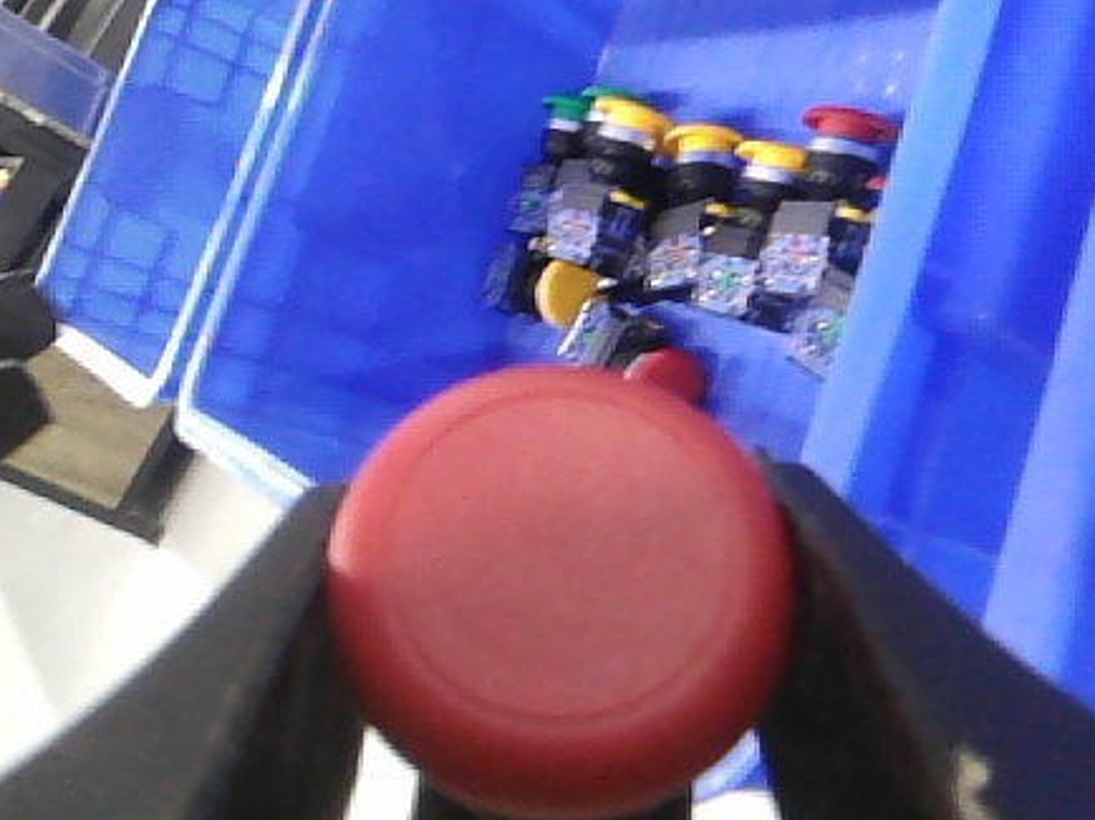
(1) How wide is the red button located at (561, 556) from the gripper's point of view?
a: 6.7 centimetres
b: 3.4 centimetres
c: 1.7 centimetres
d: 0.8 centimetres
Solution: b: 3.4 centimetres
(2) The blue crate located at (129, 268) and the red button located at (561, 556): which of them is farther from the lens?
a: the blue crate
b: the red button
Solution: a: the blue crate
